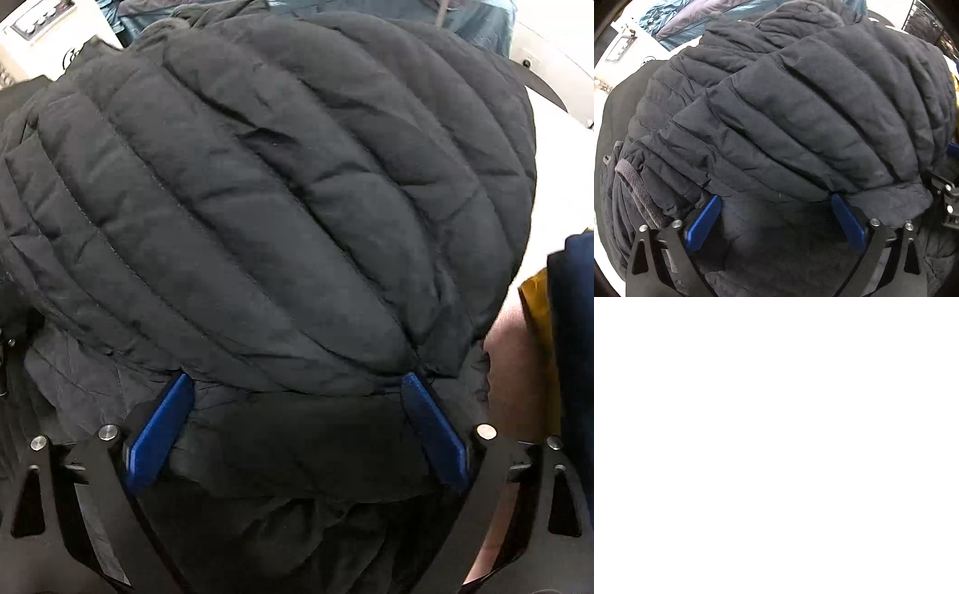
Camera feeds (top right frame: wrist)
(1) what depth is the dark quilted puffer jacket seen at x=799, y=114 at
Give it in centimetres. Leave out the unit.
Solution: 9.0
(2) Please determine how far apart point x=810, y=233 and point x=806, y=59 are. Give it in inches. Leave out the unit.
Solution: 5.2
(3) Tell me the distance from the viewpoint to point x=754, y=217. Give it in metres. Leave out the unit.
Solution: 0.108
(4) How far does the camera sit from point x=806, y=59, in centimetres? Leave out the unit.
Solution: 8.0
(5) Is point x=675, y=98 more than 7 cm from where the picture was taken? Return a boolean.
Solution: True
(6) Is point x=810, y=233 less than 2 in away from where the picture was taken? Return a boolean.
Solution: False
